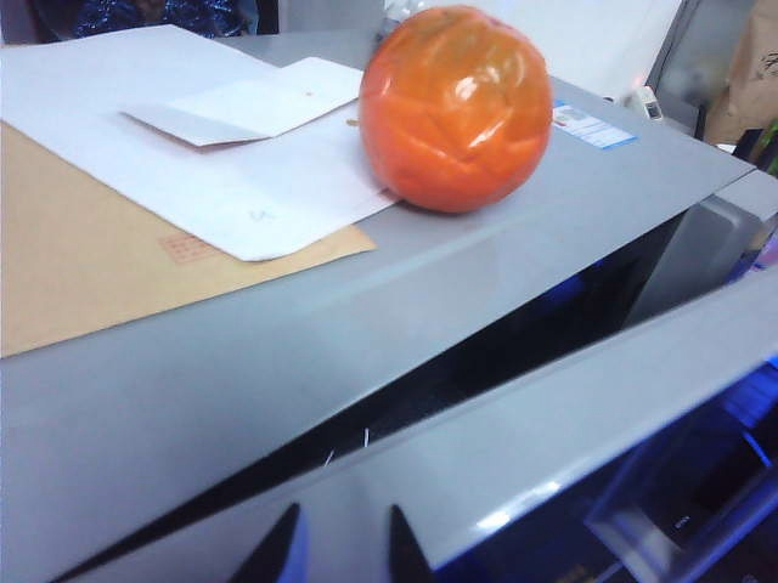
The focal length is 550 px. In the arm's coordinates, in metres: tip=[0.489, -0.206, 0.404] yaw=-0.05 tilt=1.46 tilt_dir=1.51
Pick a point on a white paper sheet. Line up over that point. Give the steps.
White paper sheet: at (232, 159)
Spot straight below the gripper: (338, 577)
Offset right in the picture ≈ -0.061 m
Offset up in the picture ≈ 0.165 m
Picture right, in the arm's axes = (cos(yaw), sin(yaw)) = (cos(-0.05), sin(-0.05)) = (0.999, -0.050)
Picture up, in the arm's axes = (-sin(yaw), cos(yaw)) = (0.050, 0.999)
Move = offset right × picture right + offset up × picture up = -0.061 × (0.999, -0.050) + 0.165 × (0.050, 0.999) = (-0.053, 0.168) m
Target = tip + move = (0.489, -0.206) + (-0.053, 0.168) = (0.436, -0.038) m
Distance to move = √((-0.053)² + 0.168²) = 0.176 m
Already lined up (within 0.02 m)? 0.176 ≥ 0.02, so no
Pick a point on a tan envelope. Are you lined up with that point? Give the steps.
Tan envelope: at (99, 255)
Spot straight below the gripper: (338, 577)
Offset right in the picture ≈ -0.084 m
Offset up in the picture ≈ 0.090 m
Picture right, in the arm's axes = (cos(yaw), sin(yaw)) = (cos(-0.05), sin(-0.05)) = (0.999, -0.050)
Picture up, in the arm's axes = (-sin(yaw), cos(yaw)) = (0.050, 0.999)
Move = offset right × picture right + offset up × picture up = -0.084 × (0.999, -0.050) + 0.090 × (0.050, 0.999) = (-0.079, 0.094) m
Target = tip + move = (0.489, -0.206) + (-0.079, 0.094) = (0.410, -0.112) m
Distance to move = √((-0.079)² + 0.094²) = 0.123 m
Lined up (within 0.02 m)? 0.123 ≥ 0.02, so no
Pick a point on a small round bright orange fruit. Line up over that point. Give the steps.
Small round bright orange fruit: at (452, 108)
Spot straight below the gripper: (338, 577)
Offset right in the picture ≈ 0.022 m
Offset up in the picture ≈ 0.133 m
Picture right, in the arm's axes = (cos(yaw), sin(yaw)) = (cos(-0.05), sin(-0.05)) = (0.999, -0.050)
Picture up, in the arm's axes = (-sin(yaw), cos(yaw)) = (0.050, 0.999)
Move = offset right × picture right + offset up × picture up = 0.022 × (0.999, -0.050) + 0.133 × (0.050, 0.999) = (0.029, 0.132) m
Target = tip + move = (0.489, -0.206) + (0.029, 0.132) = (0.518, -0.074) m
Distance to move = √(0.029² + 0.132²) = 0.135 m
Already lined up (within 0.02 m)? 0.135 ≥ 0.02, so no
